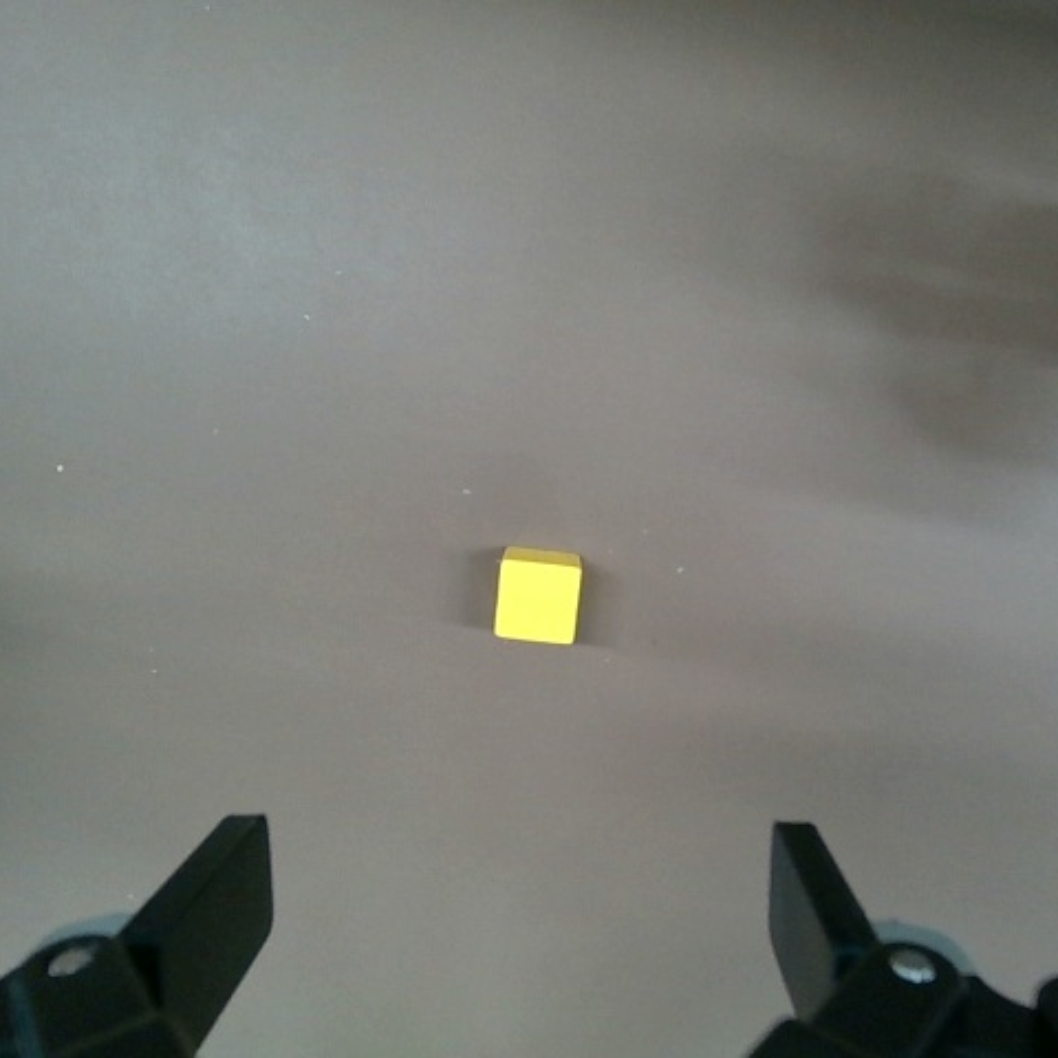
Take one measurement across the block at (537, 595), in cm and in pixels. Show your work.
Actual span ≈ 5.2 cm
Edges: (497, 591), (581, 601)
Span in pixels = √((581 - 497)² + (601 - 591)²) = 85 px
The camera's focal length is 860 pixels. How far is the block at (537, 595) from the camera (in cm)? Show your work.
Distance from the camera = focal length · actual span / span in pixels = 860 · 5.2 / 85 = 52.6 cm
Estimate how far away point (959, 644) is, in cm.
59.0
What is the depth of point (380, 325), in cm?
54.8
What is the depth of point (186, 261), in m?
0.539
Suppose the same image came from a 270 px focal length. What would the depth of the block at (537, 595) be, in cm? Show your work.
Distance from the camera = focal length · actual span / span in pixels = 270 · 5.2 / 85 = 16.5 cm
